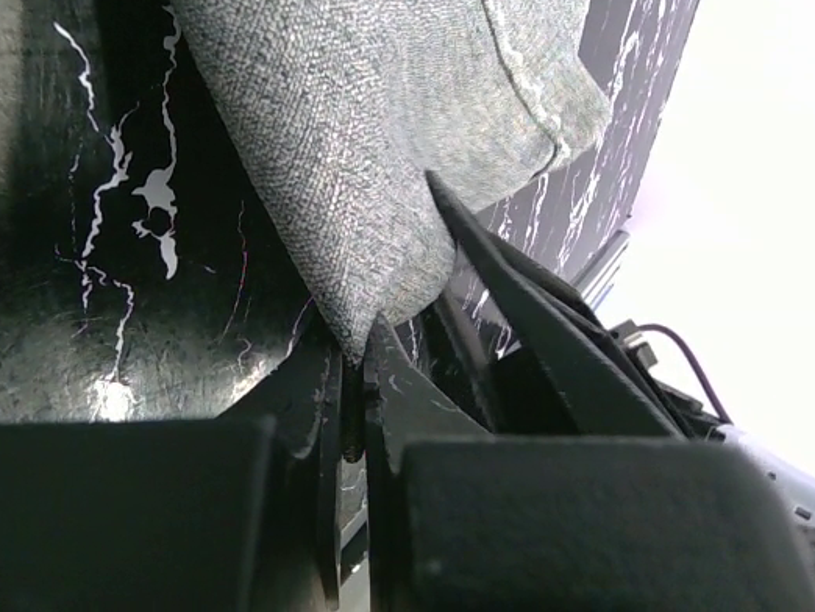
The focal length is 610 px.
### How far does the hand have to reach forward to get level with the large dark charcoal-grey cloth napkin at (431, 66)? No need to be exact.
0.08 m

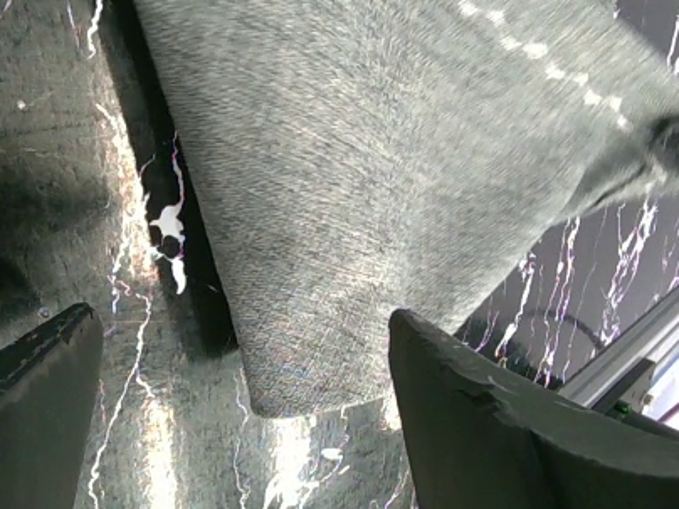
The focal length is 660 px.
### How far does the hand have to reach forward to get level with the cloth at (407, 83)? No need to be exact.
0.07 m

